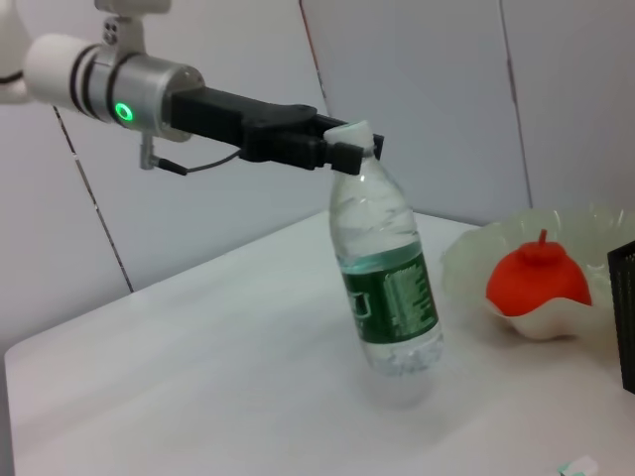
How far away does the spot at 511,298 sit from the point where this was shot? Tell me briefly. Relative to the camera, the spot at 511,298 sits at a depth of 51.8 cm.
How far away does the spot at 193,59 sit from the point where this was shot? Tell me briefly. Relative to the camera, the spot at 193,59 sits at a depth of 90.8 cm.
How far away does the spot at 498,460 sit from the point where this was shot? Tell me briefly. Relative to the camera, the spot at 498,460 sits at a depth of 40.9 cm.
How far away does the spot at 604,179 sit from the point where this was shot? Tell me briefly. Relative to the camera, the spot at 604,179 sits at a depth of 61.4 cm.
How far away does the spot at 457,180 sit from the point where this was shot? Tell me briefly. Relative to the camera, the spot at 457,180 sits at a depth of 81.1 cm.
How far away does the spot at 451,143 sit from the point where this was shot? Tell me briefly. Relative to the camera, the spot at 451,143 sits at a depth of 79.0 cm.
